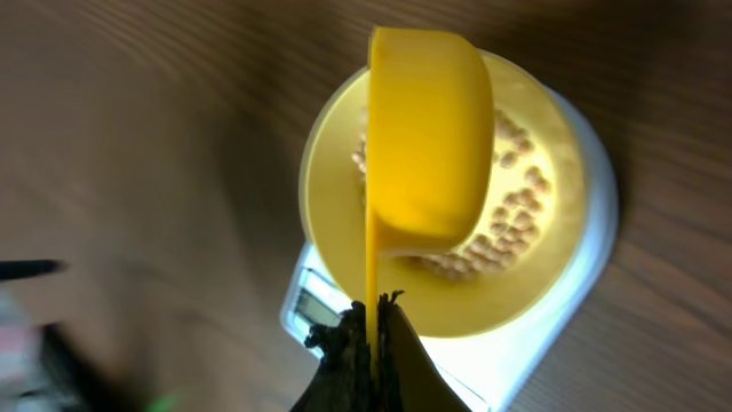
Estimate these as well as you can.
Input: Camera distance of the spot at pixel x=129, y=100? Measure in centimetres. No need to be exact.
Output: The camera is 40 cm from the spot at pixel x=129, y=100.
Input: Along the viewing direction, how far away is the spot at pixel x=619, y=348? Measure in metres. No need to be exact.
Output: The depth is 0.19 m.
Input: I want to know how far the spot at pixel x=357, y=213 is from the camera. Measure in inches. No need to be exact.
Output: Around 8 in.
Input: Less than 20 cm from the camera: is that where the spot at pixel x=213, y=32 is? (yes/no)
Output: No.
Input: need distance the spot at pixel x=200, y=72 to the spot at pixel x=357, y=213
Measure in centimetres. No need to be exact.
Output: About 24 cm, straight-line.
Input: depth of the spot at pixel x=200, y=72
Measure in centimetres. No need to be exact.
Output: Estimated at 34 cm.
